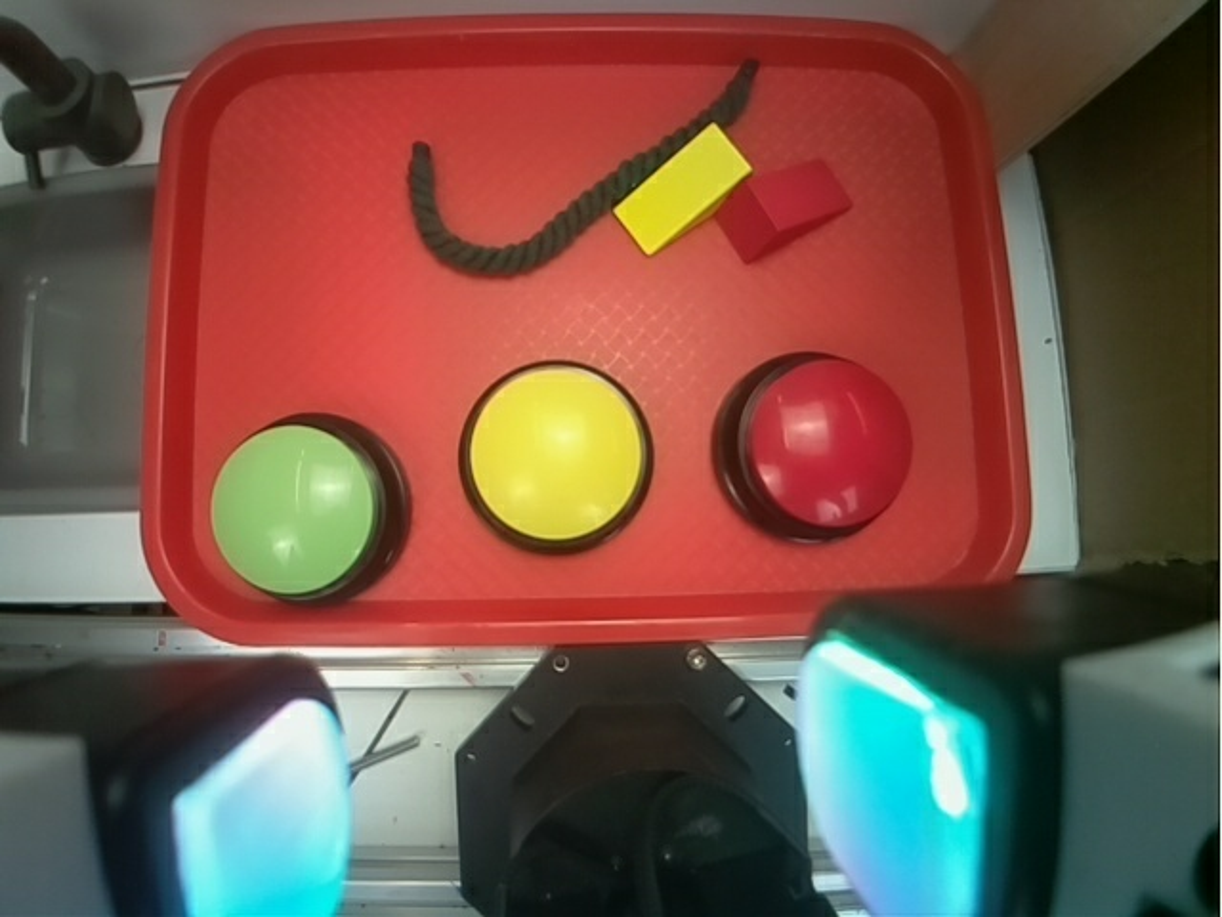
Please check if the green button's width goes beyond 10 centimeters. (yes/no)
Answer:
No.
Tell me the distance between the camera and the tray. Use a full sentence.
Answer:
From the lens, the tray is about 30.6 centimeters away.
